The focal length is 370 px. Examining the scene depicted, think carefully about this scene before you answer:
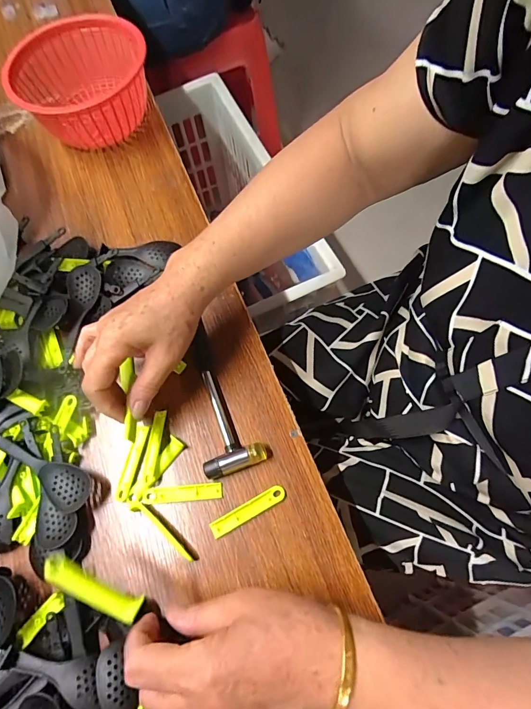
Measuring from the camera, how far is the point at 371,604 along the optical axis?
30.7cm

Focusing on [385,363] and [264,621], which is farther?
[385,363]

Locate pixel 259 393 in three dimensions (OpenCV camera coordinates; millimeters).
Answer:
(-7, 43, 390)

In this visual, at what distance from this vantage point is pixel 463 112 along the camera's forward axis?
9.88 inches

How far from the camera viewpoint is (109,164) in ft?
1.770

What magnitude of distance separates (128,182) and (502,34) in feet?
1.451

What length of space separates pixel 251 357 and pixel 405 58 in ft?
0.907

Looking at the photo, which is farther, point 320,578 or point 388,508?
point 388,508

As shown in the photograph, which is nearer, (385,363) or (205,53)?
(385,363)

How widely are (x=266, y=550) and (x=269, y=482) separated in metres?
0.061

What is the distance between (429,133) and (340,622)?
351 millimetres

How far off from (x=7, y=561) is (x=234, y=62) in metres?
1.226

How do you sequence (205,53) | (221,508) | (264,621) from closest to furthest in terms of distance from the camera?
(264,621) < (221,508) < (205,53)

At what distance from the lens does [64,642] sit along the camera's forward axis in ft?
0.991

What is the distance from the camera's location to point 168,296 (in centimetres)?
32.7

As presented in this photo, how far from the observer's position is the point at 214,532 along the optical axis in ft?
1.104

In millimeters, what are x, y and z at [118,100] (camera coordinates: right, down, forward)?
(-183, -313, 487)

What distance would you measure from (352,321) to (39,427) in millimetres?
390

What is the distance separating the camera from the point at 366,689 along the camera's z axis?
20.3 centimetres

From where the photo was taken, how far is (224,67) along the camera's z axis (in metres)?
1.052

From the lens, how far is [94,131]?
517 mm

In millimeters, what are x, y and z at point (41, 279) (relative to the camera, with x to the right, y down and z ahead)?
(-269, -88, 450)

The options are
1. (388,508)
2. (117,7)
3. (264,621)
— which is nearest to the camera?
(264,621)
